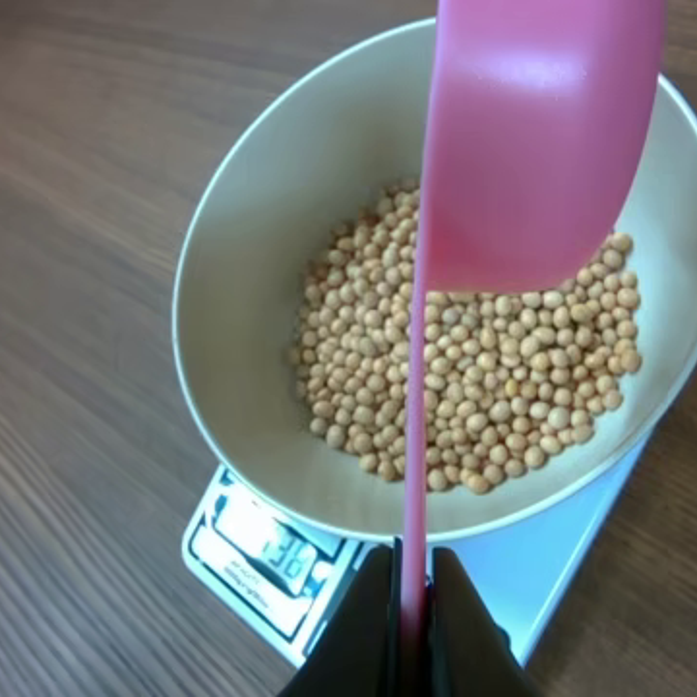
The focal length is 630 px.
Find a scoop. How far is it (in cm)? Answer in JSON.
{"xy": [546, 64], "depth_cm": 9.9}
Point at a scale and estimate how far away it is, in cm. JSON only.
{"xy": [272, 562], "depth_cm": 26.0}
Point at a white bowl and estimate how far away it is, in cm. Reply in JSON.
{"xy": [332, 144], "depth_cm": 23.8}
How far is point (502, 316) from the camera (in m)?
0.22
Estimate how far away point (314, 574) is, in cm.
25.0
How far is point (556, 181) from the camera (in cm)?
10.6
